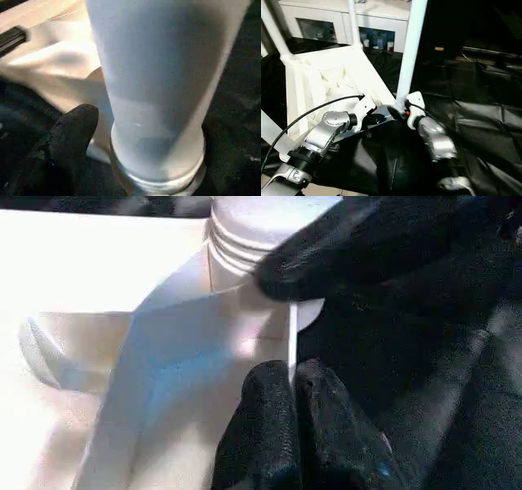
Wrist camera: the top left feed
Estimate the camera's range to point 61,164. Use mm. Around 62 mm.
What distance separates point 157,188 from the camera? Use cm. Point 157,188 sits about 7.7 cm away.
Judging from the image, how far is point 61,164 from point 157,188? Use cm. The distance is about 4.6 cm.
